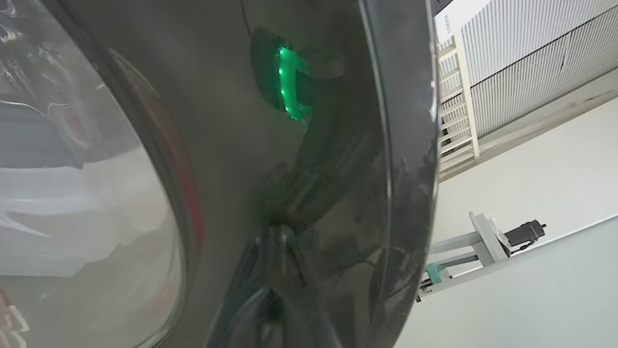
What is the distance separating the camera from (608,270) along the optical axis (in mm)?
1086

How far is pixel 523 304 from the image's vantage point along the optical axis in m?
1.149

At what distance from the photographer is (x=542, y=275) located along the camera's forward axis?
115.5 cm

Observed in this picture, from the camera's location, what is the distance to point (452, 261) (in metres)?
1.465

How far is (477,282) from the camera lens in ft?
4.021

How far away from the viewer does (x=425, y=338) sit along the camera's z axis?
1231 millimetres

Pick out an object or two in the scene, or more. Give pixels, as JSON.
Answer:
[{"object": "door", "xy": [322, 107]}]

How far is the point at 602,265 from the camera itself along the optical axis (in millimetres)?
1096
